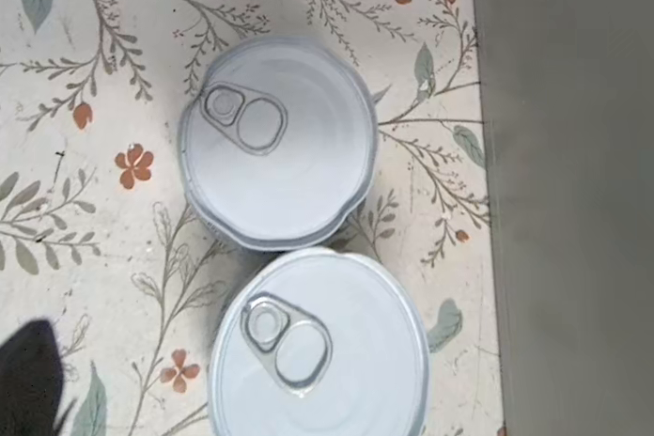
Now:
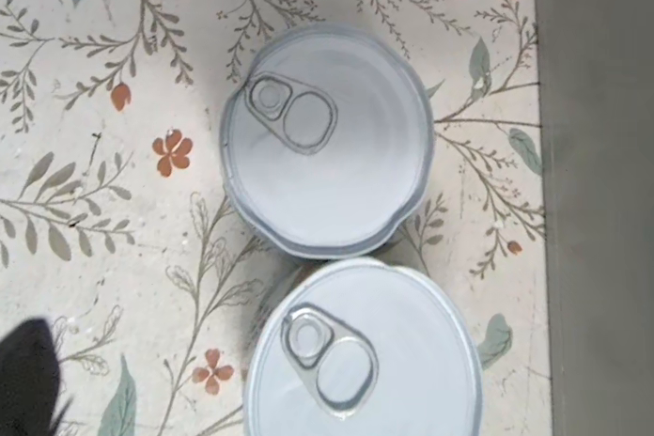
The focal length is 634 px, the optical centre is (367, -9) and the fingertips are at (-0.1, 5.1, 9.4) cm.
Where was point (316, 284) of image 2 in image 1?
[272, 275]
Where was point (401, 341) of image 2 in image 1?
[354, 323]
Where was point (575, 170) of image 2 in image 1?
[516, 161]
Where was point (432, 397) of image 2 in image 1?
[384, 373]
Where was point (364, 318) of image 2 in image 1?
[318, 303]
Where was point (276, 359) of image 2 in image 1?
[237, 346]
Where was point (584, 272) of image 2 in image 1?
[528, 254]
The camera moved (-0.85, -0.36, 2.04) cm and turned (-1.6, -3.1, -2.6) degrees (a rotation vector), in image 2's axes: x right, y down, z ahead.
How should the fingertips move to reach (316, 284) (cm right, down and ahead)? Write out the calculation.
Same point in image 1: (272, 275)
Lens distortion: small
Without the rotation = (272, 275) rotated by (1.6, 3.1, 2.6) degrees = (296, 248)
Parallax in y = 248 - 284 = -36 px
Pixels from centre = 248 - (-9) = 257 px
Depth = (focal length * move down - pixels from centre * move ahead) / parallax = (634 * (-0.36) - 257 * 2.04) / (-36) = (-228.24 - 524.28) / (-36) = -752.52 / (-36) = 20.9 cm
Right of the camera ~ -1.7 cm
Down from the camera ~ 9.0 cm
Offset = (right, down, depth) - fingertips = (-1.7, 9.0, 20.9) - (-0.1, 5.1, 9.4) = (-1.6, 3.9, 11.5) cm
If I closed now, would that point be between the fingertips? no
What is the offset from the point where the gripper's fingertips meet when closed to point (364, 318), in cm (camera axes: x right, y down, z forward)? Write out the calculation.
Same point in image 1: (318, 303)
Lens distortion: small
Without the rotation = (318, 303) rotated by (1.6, 3.1, 2.6) degrees = (339, 279)
Parallax in y = 279 - 318 = -39 px
Pixels from centre = 279 - (-9) = 288 px
Depth = (focal length * move down - pixels from centre * move ahead) / parallax = (634 * (-0.36) - 288 * 2.04) / (-39) = (-228.24 - 587.52) / (-39) = -815.76 / (-39) = 20.9 cm
Right of the camera ~ -0.1 cm
Down from the camera ~ 10.1 cm
Offset = (right, down, depth) - fingertips = (-0.1, 10.1, 20.9) - (-0.1, 5.1, 9.4) = (0.0, 5.0, 11.5) cm
If I closed now, would that point be between the fingertips? no
